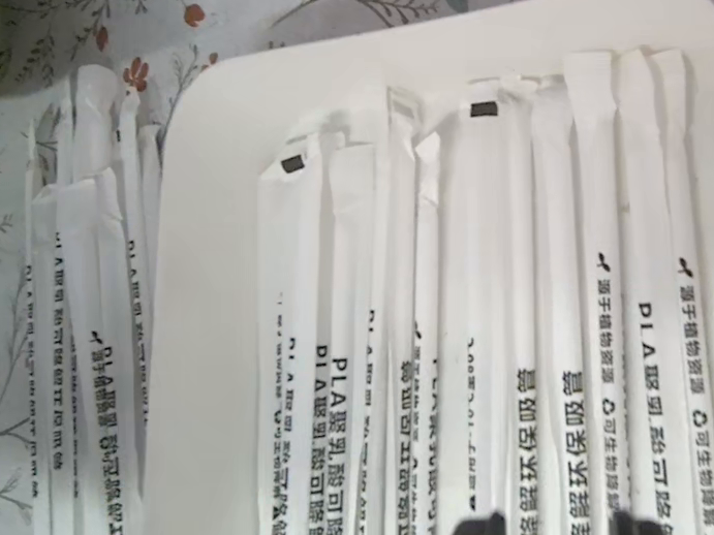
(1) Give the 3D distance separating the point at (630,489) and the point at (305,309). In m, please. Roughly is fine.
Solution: 0.12
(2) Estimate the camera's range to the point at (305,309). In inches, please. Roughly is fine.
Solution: 10
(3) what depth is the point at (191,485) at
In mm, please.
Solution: 257
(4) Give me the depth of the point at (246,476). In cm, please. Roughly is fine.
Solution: 27
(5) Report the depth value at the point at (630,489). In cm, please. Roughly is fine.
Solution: 19
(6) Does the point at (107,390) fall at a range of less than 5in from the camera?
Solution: no
